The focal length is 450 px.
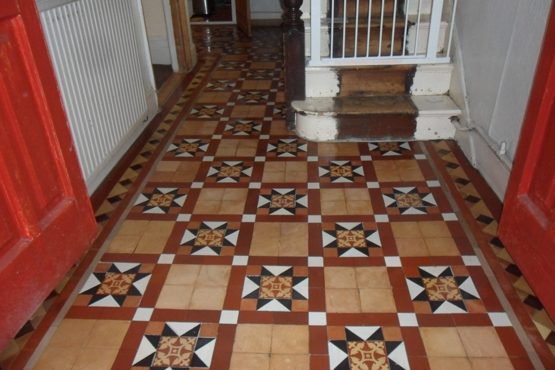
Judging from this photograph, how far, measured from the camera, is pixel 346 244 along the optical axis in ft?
7.27

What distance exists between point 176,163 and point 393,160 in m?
1.41

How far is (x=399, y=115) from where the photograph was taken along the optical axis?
119 inches

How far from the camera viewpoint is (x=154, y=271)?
2.09 meters

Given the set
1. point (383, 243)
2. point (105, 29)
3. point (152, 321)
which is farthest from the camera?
point (105, 29)

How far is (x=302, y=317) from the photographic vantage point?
1.83 m

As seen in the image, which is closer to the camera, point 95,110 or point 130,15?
point 95,110

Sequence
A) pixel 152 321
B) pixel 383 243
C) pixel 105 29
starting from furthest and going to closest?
1. pixel 105 29
2. pixel 383 243
3. pixel 152 321

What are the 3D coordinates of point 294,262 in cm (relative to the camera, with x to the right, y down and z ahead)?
(8, 36, 212)

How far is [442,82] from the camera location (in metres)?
3.20

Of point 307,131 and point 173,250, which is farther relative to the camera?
point 307,131

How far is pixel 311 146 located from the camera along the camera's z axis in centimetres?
313

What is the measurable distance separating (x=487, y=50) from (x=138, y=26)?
7.86ft

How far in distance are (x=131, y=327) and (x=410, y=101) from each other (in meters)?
2.33

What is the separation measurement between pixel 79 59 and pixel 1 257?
1.37 metres

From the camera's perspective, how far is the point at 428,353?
1670 mm

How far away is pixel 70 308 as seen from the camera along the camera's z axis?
190 centimetres

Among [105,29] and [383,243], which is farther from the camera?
[105,29]

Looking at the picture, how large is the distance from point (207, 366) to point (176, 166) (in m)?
1.56

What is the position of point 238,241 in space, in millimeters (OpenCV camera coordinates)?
(-195, 283, 2268)

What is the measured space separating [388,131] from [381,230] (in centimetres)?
102

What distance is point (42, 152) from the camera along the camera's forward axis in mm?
1519

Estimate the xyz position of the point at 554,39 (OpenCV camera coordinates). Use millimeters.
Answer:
(949, -498, 1550)
